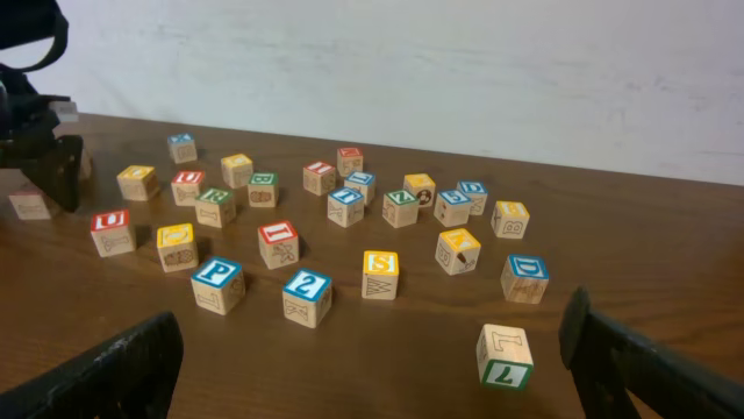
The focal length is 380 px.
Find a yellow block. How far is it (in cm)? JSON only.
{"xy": [174, 234], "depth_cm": 34.0}
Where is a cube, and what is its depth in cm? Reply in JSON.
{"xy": [502, 349], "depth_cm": 25.8}
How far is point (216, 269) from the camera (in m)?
0.304
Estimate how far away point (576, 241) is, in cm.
42.3
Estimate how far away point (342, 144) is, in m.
0.611
